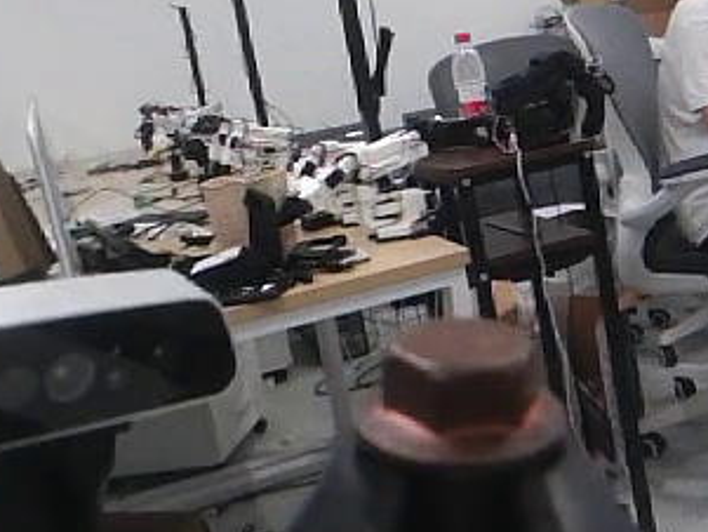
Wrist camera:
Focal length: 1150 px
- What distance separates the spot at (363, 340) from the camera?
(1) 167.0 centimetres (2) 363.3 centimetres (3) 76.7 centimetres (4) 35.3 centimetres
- 2
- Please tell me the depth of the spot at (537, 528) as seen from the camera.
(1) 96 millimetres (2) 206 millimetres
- 1
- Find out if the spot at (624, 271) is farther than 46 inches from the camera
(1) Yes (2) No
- 1
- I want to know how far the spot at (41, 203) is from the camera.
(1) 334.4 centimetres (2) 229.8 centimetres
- 2
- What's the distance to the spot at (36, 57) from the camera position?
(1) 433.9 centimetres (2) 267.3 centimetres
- 1
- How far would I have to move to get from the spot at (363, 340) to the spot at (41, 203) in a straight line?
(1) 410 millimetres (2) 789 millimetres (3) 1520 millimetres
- 3
